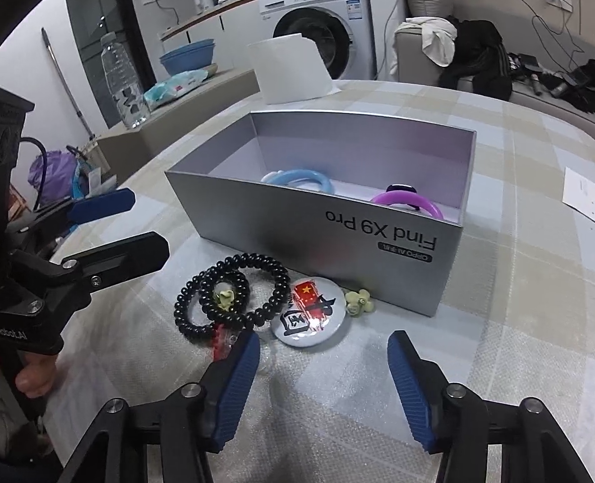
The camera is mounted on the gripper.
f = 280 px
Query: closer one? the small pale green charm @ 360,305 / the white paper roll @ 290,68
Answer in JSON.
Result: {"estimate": "small pale green charm"}
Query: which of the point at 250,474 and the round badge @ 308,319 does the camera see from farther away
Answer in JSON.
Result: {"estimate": "round badge @ 308,319"}
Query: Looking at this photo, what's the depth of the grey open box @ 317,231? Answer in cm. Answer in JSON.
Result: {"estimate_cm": 12.9}
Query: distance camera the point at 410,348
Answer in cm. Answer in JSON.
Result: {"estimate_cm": 9.3}
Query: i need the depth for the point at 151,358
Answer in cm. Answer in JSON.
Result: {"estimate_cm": 14.5}
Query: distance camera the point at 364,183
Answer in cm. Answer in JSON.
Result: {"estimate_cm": 21.1}
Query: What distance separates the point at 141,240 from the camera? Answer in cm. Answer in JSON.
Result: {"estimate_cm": 11.0}
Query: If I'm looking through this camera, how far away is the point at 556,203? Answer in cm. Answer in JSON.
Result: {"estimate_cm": 16.1}
